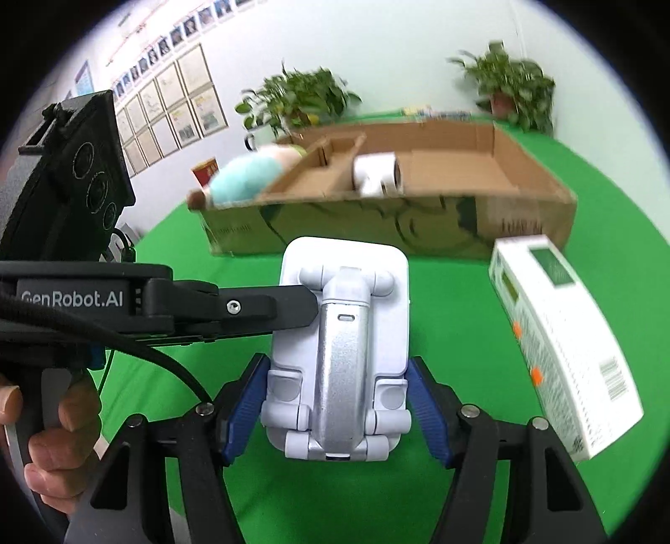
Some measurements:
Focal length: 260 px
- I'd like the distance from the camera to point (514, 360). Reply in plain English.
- Maybe 15.0 cm.
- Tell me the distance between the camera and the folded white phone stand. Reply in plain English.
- About 10.2 cm from the camera.
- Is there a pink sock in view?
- no
